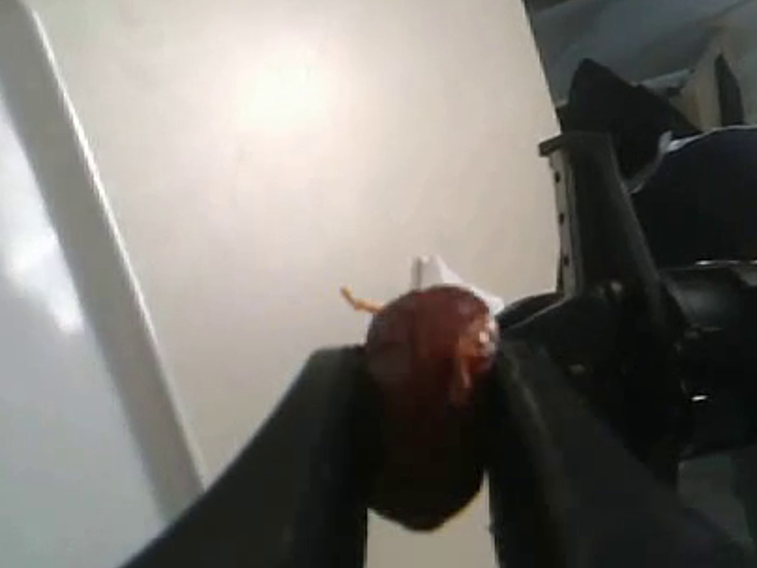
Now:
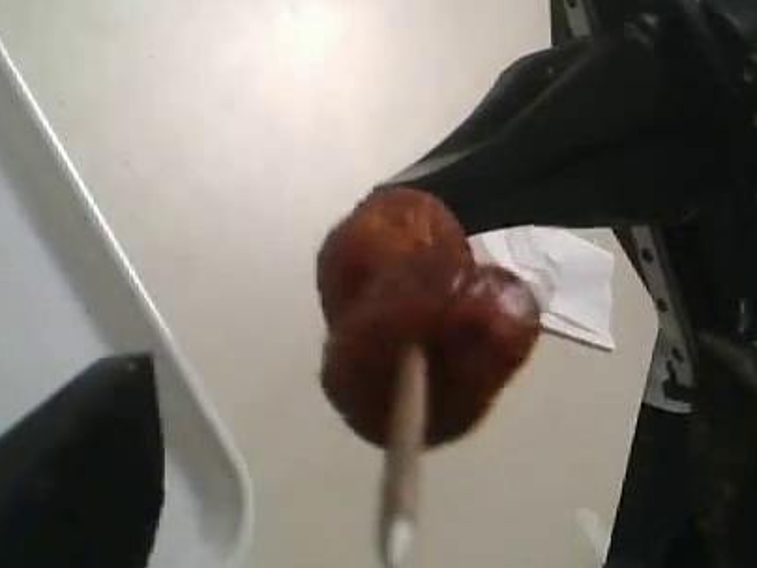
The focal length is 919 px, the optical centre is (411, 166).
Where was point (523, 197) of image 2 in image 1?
moved
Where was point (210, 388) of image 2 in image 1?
[197, 426]
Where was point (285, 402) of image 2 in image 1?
hidden
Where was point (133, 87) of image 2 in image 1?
[164, 134]
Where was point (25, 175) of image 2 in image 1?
[63, 205]
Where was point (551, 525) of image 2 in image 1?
out of view
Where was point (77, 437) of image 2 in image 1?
on the gripper
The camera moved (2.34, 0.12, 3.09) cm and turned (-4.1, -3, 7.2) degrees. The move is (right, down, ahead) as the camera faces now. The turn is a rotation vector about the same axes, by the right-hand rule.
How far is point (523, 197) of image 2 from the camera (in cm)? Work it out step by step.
In image 1: it moved, so can't triangulate
Depth by eye ≈ 19.0 cm
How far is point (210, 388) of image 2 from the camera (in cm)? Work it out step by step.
In image 1: (197, 426)
Lens distortion: small
With the camera's turn undone = (197, 426) rotated by (4.1, 3, -7.2) degrees = (280, 375)
Disparity in x = 280 - 210 = 70 px
Pixels from centre = 280 - 411 = -131 px
Depth = (focal length · move right - pixels from centre · move ahead) / disparity = (919 · 2.34 - (-131) · 3.09) / 70 = (2150.46 - (-404.79)) / 70 = 2555.25 / 70 = 36.5 cm
